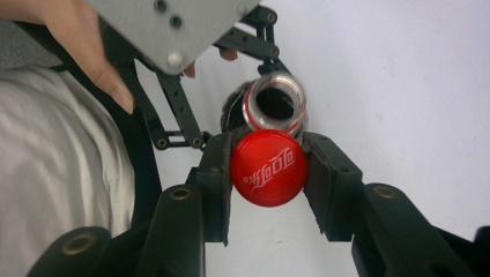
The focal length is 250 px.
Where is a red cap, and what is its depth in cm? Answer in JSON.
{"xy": [269, 164], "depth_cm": 9.1}
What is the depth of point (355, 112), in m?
0.303
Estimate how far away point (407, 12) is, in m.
0.315
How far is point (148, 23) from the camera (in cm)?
9.2
